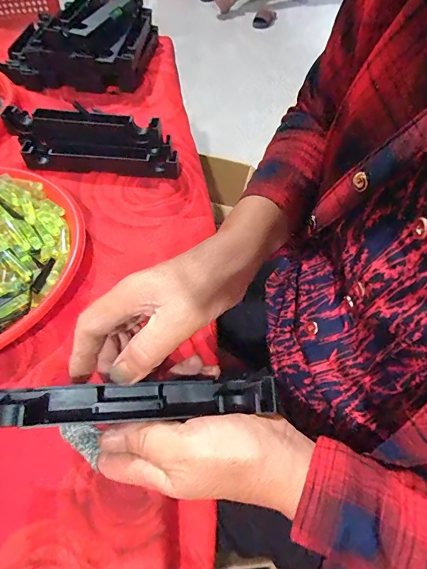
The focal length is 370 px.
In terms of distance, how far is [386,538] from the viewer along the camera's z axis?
214mm

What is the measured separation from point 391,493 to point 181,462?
123 mm

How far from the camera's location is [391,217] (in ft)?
0.736

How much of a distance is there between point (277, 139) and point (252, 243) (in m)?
0.146

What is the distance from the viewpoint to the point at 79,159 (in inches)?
18.47

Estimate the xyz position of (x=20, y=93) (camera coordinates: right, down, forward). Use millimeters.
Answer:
(-296, -294, 555)

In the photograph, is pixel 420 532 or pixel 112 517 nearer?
pixel 420 532

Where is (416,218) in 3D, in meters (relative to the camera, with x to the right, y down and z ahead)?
(0.113, -0.037, 0.203)

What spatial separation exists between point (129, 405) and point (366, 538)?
0.161m

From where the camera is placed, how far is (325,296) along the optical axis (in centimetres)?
32.3

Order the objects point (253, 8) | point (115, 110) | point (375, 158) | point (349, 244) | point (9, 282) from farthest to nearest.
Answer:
point (253, 8) → point (115, 110) → point (9, 282) → point (349, 244) → point (375, 158)

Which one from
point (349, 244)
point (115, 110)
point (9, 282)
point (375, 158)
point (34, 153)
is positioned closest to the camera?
point (375, 158)

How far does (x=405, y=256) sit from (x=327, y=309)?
0.365ft

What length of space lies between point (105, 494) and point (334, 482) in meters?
0.173

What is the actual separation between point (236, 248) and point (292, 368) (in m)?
0.151

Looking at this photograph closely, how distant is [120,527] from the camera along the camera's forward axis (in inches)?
11.28

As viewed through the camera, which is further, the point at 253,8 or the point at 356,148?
the point at 253,8

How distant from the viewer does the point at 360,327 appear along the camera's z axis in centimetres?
28.4

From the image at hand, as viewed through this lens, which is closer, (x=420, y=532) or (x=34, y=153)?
(x=420, y=532)

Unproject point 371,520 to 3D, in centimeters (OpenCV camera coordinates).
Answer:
(8.8, 13.1, 21.7)

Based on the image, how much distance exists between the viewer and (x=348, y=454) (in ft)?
0.796

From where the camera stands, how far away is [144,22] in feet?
2.116

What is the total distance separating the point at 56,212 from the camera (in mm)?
417
